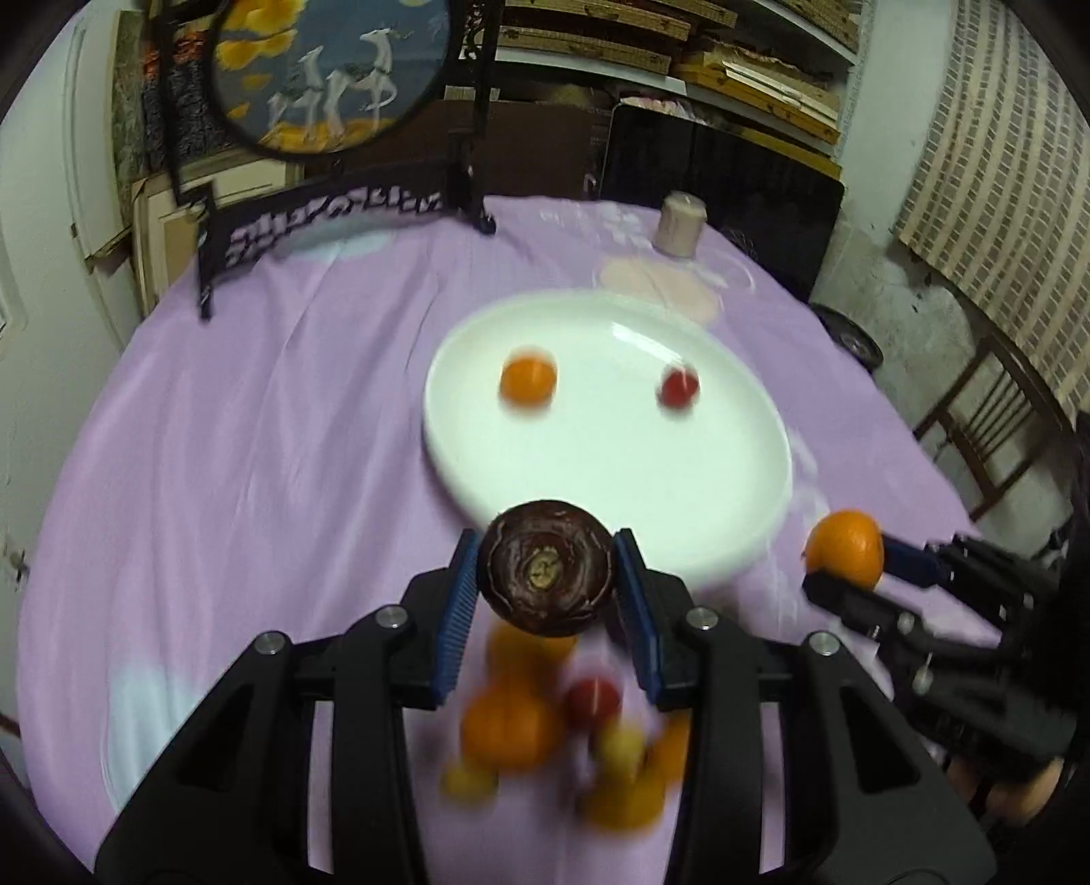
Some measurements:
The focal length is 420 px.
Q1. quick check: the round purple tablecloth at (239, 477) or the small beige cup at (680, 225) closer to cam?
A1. round purple tablecloth

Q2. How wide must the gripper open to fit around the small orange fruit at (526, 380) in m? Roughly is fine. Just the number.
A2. 0.04

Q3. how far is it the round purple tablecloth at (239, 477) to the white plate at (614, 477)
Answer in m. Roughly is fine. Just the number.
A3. 0.25

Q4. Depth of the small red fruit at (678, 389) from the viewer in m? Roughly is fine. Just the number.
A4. 0.30

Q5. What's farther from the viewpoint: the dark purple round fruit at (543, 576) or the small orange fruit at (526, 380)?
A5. small orange fruit

